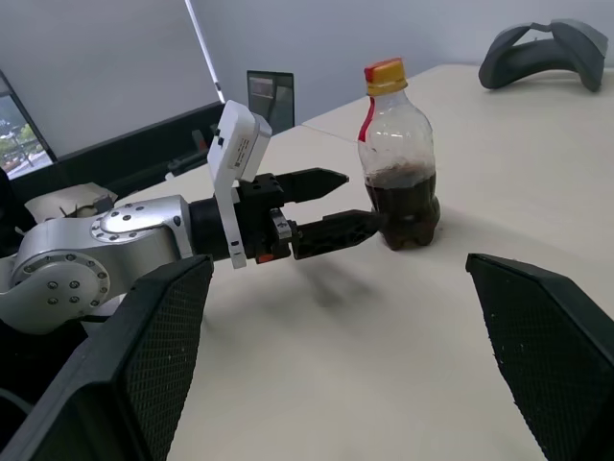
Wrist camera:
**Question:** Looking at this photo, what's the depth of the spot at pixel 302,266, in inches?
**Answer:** about 14.4 in

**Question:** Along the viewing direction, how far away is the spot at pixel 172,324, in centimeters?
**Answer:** about 7.4 cm

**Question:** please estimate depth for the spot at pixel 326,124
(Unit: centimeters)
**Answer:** about 76.4 cm

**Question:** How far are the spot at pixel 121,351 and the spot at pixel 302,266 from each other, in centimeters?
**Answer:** about 30.9 cm

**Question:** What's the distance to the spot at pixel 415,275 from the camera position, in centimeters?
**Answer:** about 31.7 cm

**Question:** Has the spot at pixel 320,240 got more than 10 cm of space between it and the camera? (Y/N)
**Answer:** Y

